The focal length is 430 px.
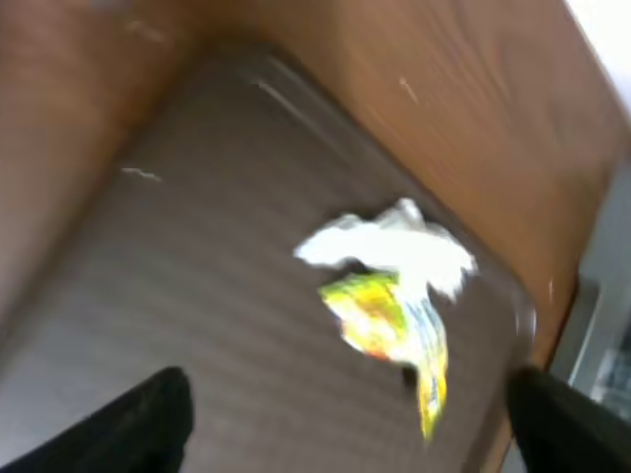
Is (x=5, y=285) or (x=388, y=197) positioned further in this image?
(x=388, y=197)

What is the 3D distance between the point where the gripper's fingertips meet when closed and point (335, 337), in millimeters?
216

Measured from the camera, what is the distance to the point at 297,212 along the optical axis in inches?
11.01

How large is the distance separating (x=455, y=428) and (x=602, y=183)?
34.3 centimetres

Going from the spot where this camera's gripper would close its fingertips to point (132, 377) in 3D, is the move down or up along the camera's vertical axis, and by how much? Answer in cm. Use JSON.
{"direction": "down", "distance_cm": 4.3}

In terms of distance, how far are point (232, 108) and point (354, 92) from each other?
90 mm

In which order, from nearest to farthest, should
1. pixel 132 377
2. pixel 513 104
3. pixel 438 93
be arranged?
pixel 132 377 < pixel 438 93 < pixel 513 104

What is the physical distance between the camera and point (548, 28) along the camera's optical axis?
40.0cm

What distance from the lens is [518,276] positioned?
41.8cm

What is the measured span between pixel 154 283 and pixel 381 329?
150 mm

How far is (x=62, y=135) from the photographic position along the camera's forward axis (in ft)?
0.69

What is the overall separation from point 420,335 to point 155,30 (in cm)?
25.0

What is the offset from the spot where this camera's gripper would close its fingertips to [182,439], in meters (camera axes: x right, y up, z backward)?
(-0.036, -0.012, -0.004)

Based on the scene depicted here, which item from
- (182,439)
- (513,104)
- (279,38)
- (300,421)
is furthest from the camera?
(513,104)

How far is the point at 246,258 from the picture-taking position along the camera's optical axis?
0.869 ft

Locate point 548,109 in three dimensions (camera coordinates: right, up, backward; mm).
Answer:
(238, 129, -417)

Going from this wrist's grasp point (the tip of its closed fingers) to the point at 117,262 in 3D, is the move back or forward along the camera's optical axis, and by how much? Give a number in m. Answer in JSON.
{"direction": "forward", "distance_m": 0.134}

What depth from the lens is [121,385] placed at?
9.32 inches

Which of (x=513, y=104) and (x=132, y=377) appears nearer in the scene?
(x=132, y=377)

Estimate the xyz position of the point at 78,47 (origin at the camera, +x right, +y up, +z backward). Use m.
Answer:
(-0.112, 0.090, -0.210)

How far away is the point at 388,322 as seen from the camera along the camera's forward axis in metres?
0.29

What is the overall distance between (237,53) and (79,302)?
159mm

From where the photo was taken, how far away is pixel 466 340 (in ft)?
1.26

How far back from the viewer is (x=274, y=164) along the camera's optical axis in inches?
10.54

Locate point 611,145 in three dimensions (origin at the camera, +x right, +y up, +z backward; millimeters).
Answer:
(363, 112, -493)

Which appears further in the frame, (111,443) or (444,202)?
(444,202)
